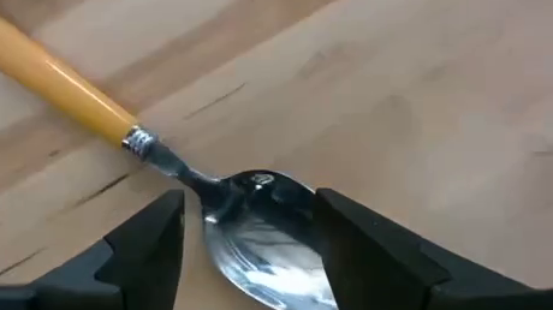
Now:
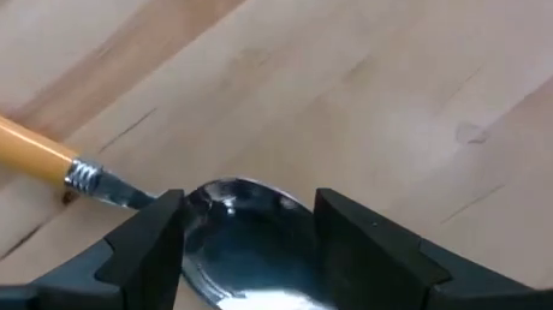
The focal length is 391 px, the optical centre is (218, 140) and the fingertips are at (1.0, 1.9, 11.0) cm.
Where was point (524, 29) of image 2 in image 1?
out of view
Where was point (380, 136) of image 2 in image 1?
[445, 140]
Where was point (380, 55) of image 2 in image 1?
[454, 65]
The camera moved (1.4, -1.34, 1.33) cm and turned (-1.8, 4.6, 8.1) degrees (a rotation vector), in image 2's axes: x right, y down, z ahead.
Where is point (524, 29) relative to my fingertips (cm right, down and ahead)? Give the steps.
Match in image 1: out of view, so can't triangulate
Depth ≈ 12.7 cm
Right of the camera ≈ 10.1 cm
Down from the camera ≈ -3.7 cm
Offset = (right, down, depth) - fingertips = (10.1, -3.7, 12.7) - (1.0, 1.9, 11.0) = (9.1, -5.6, 1.7) cm
Between the fingers? no
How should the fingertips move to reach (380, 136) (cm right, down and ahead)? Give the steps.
Match in image 1: (445, 140)
Lens distortion: small
Corrected for the turn = (445, 140) rotated by (1.8, -4.6, -8.1) degrees = (402, 99)
Shift in y = 99 - 136 = -37 px
Pixels from centre = 99 - 140 = -41 px
Depth = (focal length · move down - pixels from centre · move ahead) / shift = (391 · (-1.34) - (-41) · 1.33) / (-37) = (-523.94 - (-54.53)) / (-37) = -469.41 / (-37) = 12.7 cm
Right of the camera = (x - centre x) · depth / focal length = (380 - 218) · 12.7 / 391 = 5.3 cm
Down from the camera = (y - centre y) · depth / focal length = (136 - 140) · 12.7 / 391 = -0.1 cm
Offset = (right, down, depth) - fingertips = (5.3, -0.1, 12.7) - (1.0, 1.9, 11.0) = (4.3, -2.0, 1.7) cm
Between the fingers? no
